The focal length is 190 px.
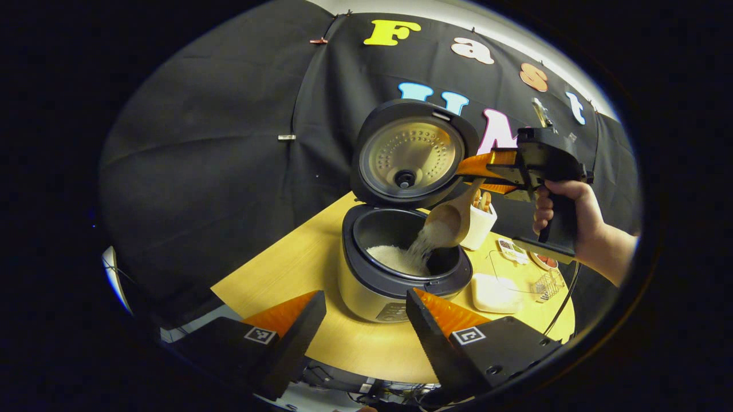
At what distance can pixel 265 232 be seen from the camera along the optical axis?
0.860 m

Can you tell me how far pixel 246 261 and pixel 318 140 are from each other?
0.790 metres

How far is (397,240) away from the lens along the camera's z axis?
42.1cm

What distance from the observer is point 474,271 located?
18.29 inches

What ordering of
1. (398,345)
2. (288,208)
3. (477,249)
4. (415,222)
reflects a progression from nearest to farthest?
(398,345)
(415,222)
(477,249)
(288,208)

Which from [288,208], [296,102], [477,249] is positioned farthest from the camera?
[288,208]

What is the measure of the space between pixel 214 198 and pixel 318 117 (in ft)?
2.116

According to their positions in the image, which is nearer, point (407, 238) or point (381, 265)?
point (381, 265)

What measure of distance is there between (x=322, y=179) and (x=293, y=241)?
0.547m

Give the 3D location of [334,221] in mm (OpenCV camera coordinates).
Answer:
(-100, 45, 568)

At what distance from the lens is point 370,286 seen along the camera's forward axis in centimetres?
21.4

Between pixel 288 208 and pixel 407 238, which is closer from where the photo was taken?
pixel 407 238

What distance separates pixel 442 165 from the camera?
33.7cm

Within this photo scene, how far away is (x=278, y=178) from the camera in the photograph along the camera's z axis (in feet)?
2.773

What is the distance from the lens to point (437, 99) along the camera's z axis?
64.5 cm

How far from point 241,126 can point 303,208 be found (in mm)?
592

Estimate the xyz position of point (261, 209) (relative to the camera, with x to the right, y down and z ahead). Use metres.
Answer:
(-0.512, 0.000, 0.797)

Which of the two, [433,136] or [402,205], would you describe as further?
[402,205]

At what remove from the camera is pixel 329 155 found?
0.857 metres

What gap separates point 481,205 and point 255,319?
670 mm

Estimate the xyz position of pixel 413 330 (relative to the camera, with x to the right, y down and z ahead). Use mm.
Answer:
(91, 263, 267)

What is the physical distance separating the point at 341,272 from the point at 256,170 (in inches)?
26.88

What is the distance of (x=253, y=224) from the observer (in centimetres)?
76.4
